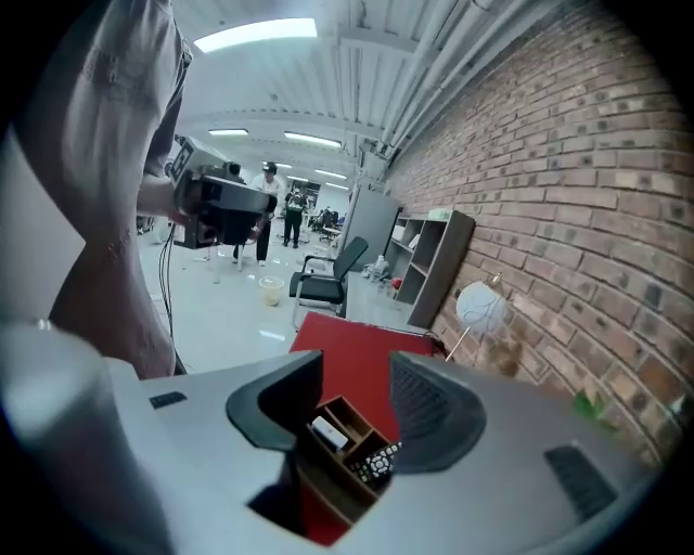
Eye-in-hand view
Point x=249, y=132 is at a depth of 293 centimetres.
Point x=429, y=299 is at a depth of 77 centimetres.
Point x=301, y=128 is at a depth of 269 centimetres.
Point x=413, y=221 is at a depth of 118 centimetres.
Point x=386, y=170 is at a depth of 370 centimetres.
Point x=347, y=154 is at a depth of 373 centimetres.
Measured point to point, point x=301, y=128 and point x=429, y=299 are 396 centimetres apart.
